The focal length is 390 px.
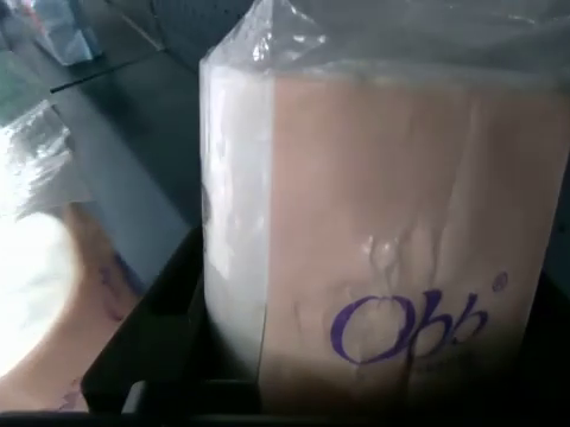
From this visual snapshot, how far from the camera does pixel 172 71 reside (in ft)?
2.274

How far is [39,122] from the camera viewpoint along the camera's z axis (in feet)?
0.712

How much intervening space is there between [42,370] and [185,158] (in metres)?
0.399

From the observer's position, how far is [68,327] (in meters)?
0.151

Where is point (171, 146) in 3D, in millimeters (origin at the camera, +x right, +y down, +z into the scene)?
(-153, -92, 547)

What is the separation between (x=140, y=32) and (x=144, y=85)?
16.5 centimetres

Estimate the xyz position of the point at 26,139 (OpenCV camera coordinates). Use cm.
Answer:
(-13.2, -3.8, 21.0)

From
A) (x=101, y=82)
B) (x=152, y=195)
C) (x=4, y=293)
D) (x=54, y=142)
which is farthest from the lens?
(x=101, y=82)

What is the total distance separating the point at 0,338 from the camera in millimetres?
146

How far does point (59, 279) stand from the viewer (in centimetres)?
15.7

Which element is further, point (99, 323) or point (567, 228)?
point (567, 228)

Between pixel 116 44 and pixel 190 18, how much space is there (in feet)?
1.004

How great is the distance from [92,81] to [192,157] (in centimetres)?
32.3

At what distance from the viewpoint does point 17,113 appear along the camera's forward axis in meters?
0.216

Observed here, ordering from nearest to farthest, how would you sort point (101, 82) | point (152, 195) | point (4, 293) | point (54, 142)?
point (4, 293), point (54, 142), point (152, 195), point (101, 82)

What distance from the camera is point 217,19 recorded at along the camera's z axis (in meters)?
0.468

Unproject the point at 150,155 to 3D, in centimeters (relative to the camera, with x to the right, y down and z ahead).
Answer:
(-17.9, -7.8, 54.0)

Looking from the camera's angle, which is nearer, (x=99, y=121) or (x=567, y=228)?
(x=567, y=228)

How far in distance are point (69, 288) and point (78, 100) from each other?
0.614 metres

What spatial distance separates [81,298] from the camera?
15.6 centimetres

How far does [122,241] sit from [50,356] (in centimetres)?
30.3

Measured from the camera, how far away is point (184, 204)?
18.24 inches
